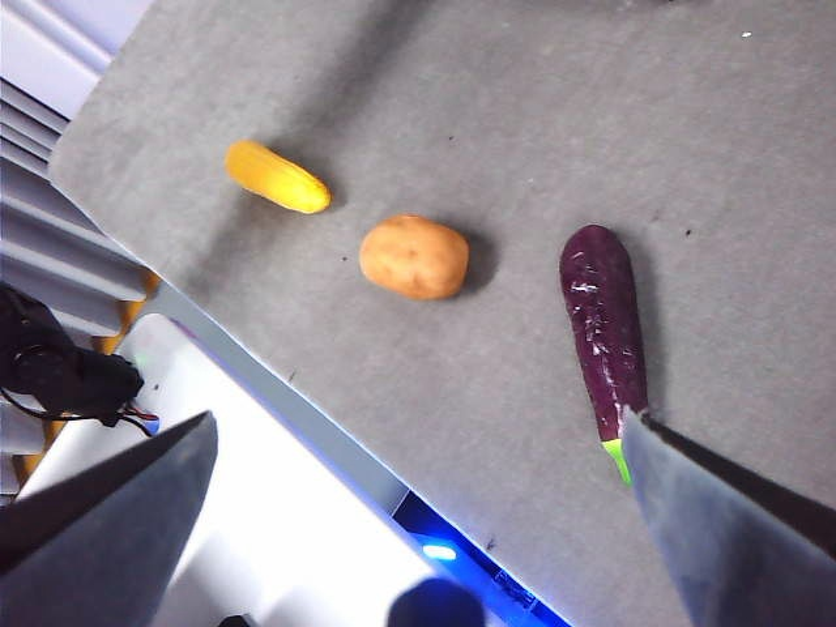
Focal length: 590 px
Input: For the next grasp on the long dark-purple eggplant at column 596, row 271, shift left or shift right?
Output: right
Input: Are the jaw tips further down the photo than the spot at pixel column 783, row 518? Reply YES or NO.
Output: NO
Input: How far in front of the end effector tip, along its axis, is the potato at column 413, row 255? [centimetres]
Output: 29.7 cm
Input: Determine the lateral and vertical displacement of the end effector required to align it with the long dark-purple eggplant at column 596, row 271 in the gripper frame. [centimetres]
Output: right by 10.9 cm, down by 4.1 cm
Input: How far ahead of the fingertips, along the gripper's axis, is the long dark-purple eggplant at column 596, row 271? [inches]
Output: 9.8 in
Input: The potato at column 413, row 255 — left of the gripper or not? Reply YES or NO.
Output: YES
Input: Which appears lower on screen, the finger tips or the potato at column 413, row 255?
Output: the finger tips
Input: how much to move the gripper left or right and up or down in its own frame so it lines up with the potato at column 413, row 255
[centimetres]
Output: left by 1.0 cm, down by 4.4 cm
